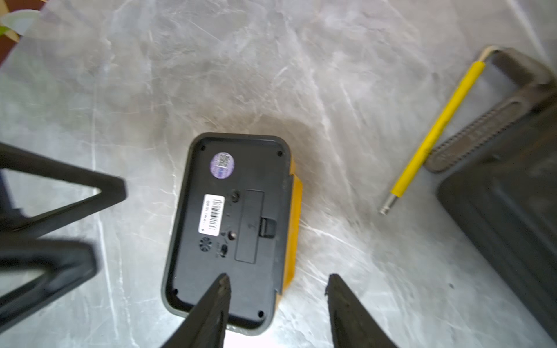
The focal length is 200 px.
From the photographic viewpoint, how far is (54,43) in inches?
12.76

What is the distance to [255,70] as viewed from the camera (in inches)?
9.28

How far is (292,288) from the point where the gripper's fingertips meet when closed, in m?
0.102

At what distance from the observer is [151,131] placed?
0.249 m

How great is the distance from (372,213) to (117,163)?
305mm

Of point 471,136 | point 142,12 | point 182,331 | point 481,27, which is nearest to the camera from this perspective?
point 182,331

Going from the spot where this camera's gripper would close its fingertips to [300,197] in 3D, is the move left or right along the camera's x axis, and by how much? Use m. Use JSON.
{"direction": "right", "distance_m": 0.023}

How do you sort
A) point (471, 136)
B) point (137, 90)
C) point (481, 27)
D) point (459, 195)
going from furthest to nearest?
point (137, 90), point (481, 27), point (471, 136), point (459, 195)

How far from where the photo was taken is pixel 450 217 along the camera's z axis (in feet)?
0.554

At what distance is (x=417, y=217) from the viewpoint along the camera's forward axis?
17.4 cm

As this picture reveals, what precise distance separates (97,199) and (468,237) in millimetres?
284

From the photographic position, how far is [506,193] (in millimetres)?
113

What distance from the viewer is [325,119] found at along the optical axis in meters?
0.207

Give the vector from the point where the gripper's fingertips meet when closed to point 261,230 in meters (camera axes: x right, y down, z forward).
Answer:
(-0.014, -0.006, 0.068)

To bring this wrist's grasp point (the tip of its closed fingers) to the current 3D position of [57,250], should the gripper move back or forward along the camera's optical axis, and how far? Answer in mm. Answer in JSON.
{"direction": "back", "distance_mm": 25}

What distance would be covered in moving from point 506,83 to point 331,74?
0.157 metres

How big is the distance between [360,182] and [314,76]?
120 millimetres

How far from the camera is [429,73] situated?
0.195 metres

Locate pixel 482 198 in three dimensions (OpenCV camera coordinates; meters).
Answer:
(0.130, 0.015, 0.124)

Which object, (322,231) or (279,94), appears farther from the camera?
(279,94)

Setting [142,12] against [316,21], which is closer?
[316,21]

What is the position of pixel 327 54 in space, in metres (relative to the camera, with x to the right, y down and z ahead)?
(0.057, -0.125, 0.221)

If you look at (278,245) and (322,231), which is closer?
(278,245)

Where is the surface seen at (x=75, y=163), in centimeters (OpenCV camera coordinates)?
(-27.3, -1.2, 26.4)

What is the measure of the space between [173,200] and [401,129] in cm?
25.2

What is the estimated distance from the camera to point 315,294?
0.586ft
